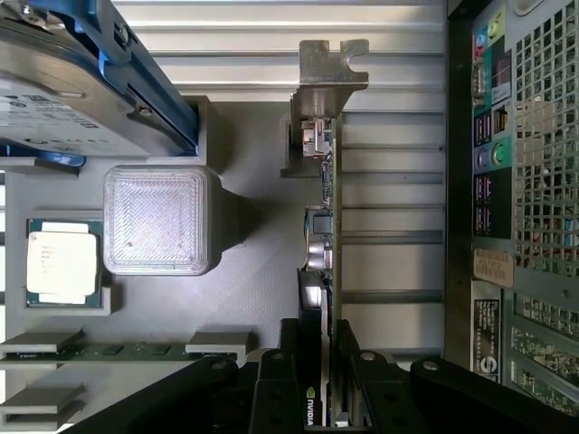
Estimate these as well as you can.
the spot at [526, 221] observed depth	167 mm
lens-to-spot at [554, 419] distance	82 mm
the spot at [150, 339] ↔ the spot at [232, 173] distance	119 mm
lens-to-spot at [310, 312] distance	149 mm
